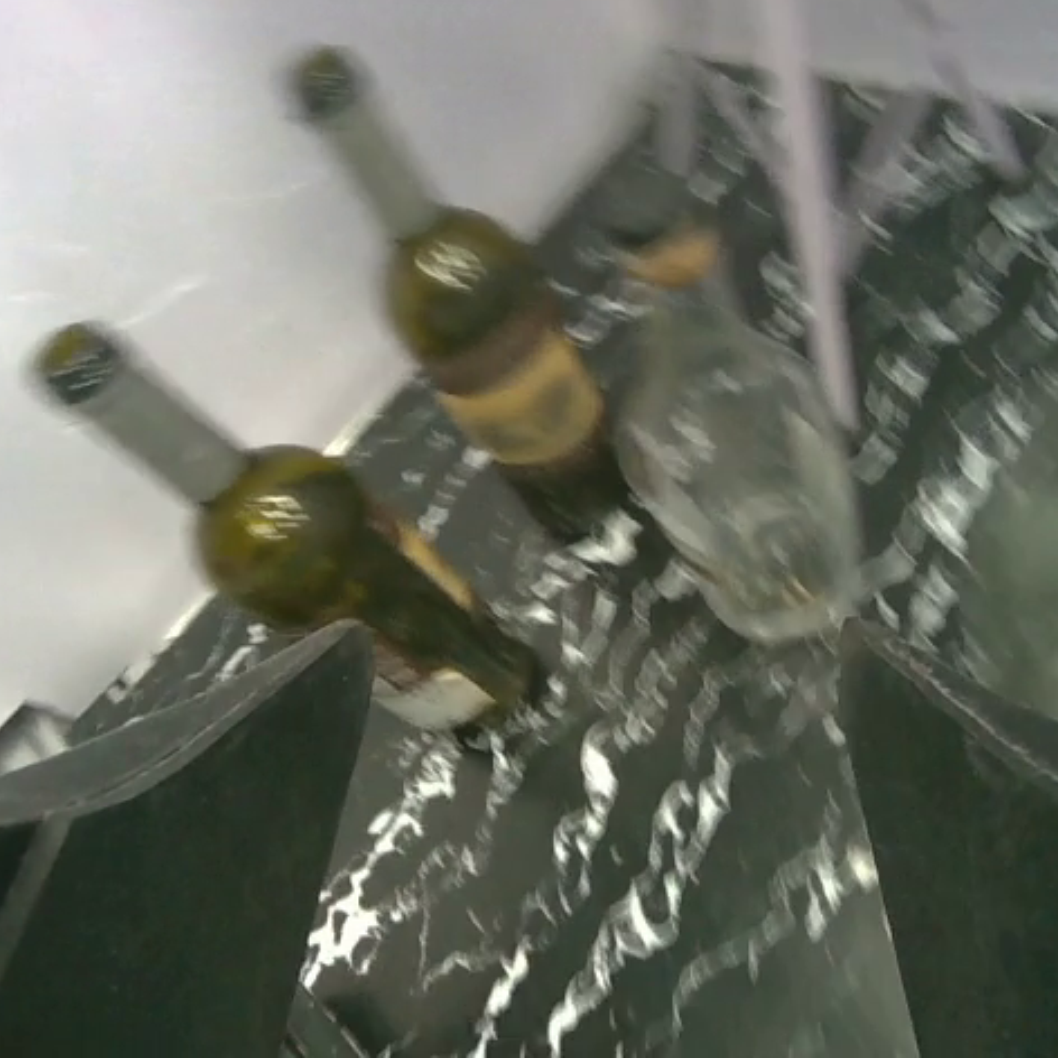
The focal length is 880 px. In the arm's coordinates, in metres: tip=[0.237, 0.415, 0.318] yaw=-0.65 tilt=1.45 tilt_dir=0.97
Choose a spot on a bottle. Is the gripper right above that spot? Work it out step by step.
Bottle: at (299, 543)
Spot straight below the gripper: (841, 926)
Gap right in the image ≈ -0.157 m
Gap up in the image ≈ 0.109 m
Image right, in the arm's axes = (cos(yaw), sin(yaw)) = (cos(-0.65), sin(-0.65)) = (0.796, -0.605)
Image up, in the arm's axes = (-sin(yaw), cos(yaw)) = (0.605, 0.796)
Move = gap right * image right + gap up * image up = -0.157 * (0.796, -0.605) + 0.109 * (0.605, 0.796) = (-0.059, 0.182) m
Goal = tip + move = (0.237, 0.415) + (-0.059, 0.182) = (0.178, 0.597) m
Length of the move = sqrt((-0.059)^2 + 0.182^2) = 0.191 m
Lined up (within 0.02 m)? 0.191 >= 0.02, so no
